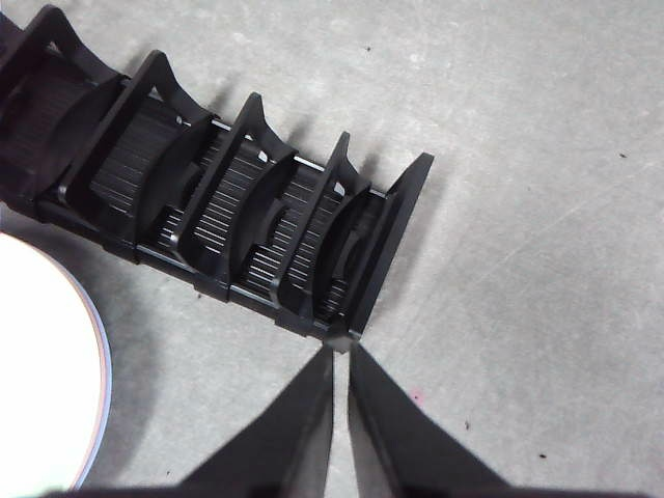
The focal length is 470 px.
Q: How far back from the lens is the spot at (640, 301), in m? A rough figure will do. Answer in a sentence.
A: From the viewpoint of this photo, the spot at (640, 301) is 0.35 m away.
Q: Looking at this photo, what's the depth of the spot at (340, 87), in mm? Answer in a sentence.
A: The distance between the lens and the spot at (340, 87) is 373 mm.
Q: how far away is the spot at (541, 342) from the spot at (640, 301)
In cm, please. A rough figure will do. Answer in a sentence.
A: The Euclidean distance from the spot at (640, 301) to the spot at (541, 342) measures 9 cm.
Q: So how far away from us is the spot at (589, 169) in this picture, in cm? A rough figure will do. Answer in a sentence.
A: The depth of the spot at (589, 169) is 38 cm.
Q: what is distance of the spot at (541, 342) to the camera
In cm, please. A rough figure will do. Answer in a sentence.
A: The spot at (541, 342) has a depth from the camera of 33 cm.
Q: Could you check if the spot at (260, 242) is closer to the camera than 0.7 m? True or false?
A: true
